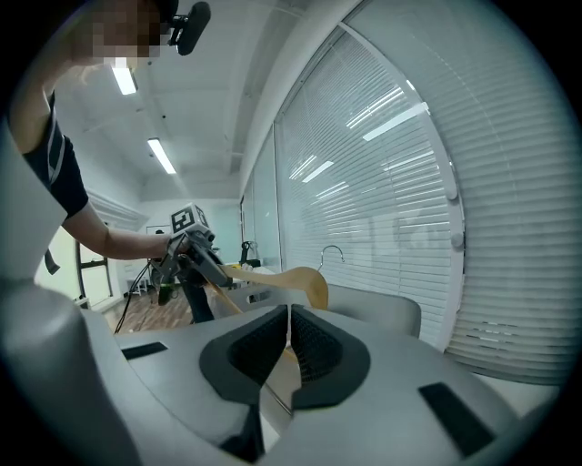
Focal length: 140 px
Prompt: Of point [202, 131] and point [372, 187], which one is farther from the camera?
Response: point [202, 131]

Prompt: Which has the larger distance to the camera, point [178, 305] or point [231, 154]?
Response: point [231, 154]

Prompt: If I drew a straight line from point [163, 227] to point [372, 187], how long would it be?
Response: approximately 4.71 m

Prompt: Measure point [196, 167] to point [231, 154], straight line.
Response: approximately 1.45 m

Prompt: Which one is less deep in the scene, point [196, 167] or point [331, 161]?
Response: point [331, 161]

